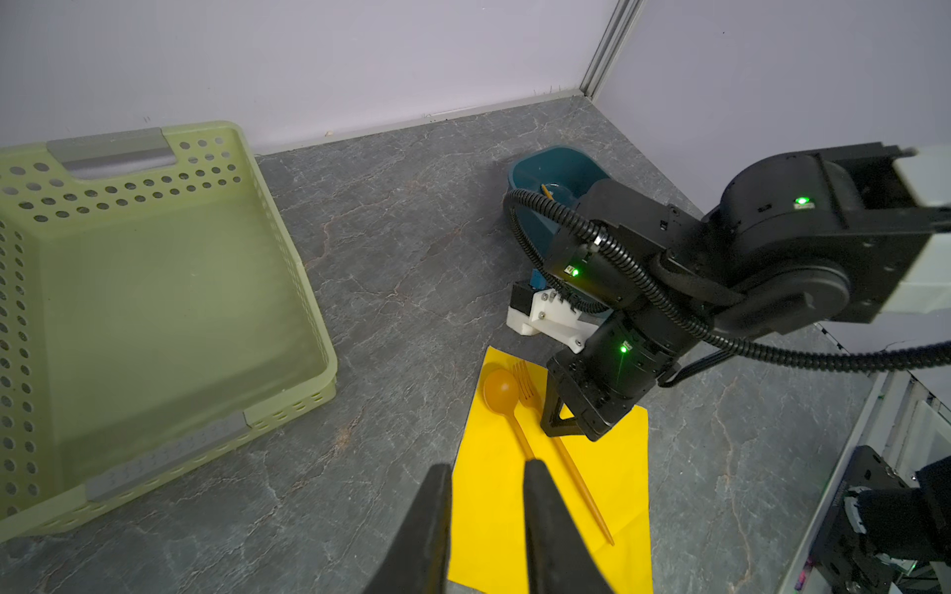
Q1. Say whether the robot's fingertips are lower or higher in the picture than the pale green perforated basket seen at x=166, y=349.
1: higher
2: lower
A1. 2

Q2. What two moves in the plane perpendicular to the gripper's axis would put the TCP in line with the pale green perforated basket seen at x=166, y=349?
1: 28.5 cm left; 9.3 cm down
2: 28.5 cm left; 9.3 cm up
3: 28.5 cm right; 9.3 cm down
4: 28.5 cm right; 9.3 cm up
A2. 1

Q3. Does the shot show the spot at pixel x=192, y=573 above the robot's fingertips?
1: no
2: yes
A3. 1

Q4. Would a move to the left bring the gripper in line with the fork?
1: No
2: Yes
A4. 1

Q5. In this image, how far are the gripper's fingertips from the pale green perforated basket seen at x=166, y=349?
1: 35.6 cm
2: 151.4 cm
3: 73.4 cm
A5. 1

